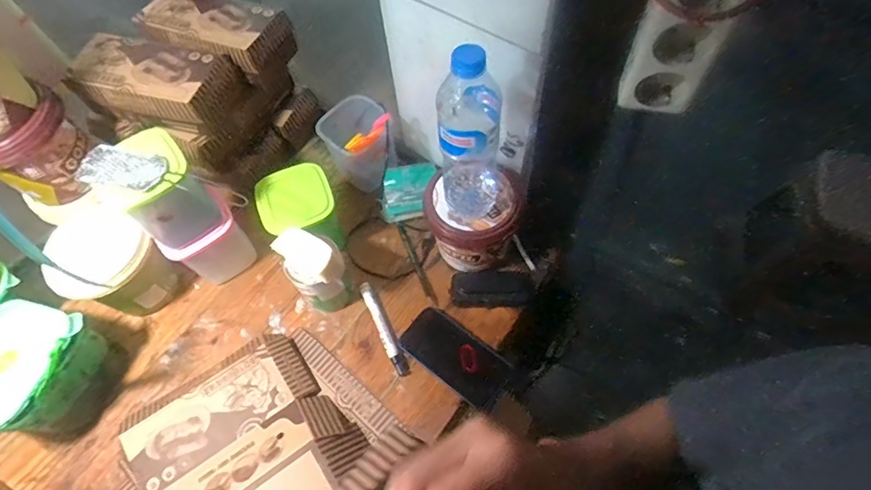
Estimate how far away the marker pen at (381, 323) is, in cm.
68.1
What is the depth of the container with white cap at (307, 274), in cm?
66.0
